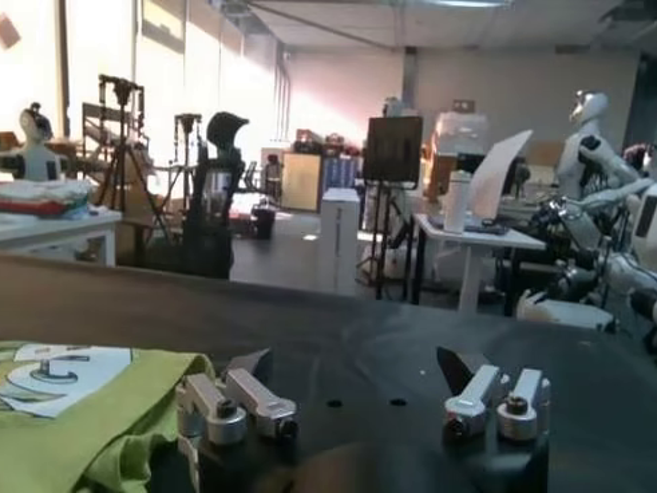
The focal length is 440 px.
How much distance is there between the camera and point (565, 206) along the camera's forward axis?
2528 millimetres

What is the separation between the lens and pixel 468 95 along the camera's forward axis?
7.034 metres

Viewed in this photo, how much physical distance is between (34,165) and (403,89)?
219.67 inches

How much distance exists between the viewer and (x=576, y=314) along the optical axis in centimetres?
250.5

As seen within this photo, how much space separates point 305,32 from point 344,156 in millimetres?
1956

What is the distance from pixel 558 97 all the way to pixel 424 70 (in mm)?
2200

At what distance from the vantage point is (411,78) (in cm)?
697.7

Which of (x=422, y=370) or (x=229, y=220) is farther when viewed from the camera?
(x=229, y=220)

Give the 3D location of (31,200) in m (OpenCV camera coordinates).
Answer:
(-0.763, -0.118, 1.136)

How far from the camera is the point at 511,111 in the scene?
706.6 cm

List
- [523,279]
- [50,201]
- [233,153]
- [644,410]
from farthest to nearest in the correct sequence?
[523,279]
[233,153]
[50,201]
[644,410]

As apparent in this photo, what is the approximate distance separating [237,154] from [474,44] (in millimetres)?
6068

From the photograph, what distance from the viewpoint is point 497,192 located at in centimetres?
230.7

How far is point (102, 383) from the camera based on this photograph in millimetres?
323

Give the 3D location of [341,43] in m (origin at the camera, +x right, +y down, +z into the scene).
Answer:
(0.209, -3.141, 6.856)

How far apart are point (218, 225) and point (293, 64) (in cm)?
548.4

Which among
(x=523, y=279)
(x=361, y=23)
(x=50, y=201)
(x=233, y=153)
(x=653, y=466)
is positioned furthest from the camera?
(x=361, y=23)

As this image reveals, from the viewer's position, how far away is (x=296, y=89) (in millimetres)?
7047

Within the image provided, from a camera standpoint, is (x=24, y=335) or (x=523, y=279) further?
(x=523, y=279)

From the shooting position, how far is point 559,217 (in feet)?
8.177

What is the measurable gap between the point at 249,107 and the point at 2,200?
6636mm

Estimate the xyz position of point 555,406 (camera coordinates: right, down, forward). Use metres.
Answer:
(0.217, 0.153, 0.412)

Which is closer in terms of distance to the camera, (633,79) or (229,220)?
(229,220)
